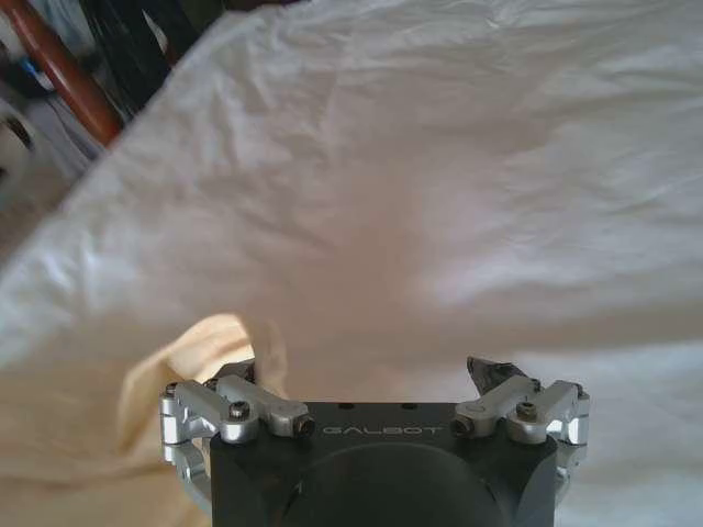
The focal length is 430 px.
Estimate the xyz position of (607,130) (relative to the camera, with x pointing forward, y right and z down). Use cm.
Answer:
(44.4, 27.1, -14.2)

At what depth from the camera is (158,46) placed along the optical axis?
76.68 inches

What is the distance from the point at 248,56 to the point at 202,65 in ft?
0.441

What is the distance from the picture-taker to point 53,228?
2.238 ft

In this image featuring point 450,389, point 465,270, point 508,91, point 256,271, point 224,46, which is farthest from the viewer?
point 224,46

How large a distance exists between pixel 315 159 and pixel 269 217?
121 millimetres

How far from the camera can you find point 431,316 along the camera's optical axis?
37.4cm

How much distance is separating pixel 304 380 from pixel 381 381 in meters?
0.069

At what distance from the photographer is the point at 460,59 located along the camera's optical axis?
684 millimetres

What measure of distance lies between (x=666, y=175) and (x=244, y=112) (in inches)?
25.76

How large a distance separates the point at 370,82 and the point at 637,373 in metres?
0.597

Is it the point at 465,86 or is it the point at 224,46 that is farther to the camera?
the point at 224,46

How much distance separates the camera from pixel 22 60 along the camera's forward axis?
2077 mm

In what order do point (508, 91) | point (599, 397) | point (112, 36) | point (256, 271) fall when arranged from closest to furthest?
point (599, 397)
point (256, 271)
point (508, 91)
point (112, 36)

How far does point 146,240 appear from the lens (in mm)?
568

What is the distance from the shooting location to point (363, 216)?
485 millimetres

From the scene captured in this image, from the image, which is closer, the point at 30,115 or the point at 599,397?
the point at 599,397

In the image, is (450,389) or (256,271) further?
(256,271)

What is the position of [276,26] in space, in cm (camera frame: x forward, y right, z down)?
(112.0, -18.6, -62.8)

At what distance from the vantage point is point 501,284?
1.215 ft

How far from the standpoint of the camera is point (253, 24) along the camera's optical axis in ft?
3.911

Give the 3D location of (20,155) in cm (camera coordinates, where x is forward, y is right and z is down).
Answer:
(323.8, -248.7, -84.5)

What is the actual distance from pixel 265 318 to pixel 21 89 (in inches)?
104.36
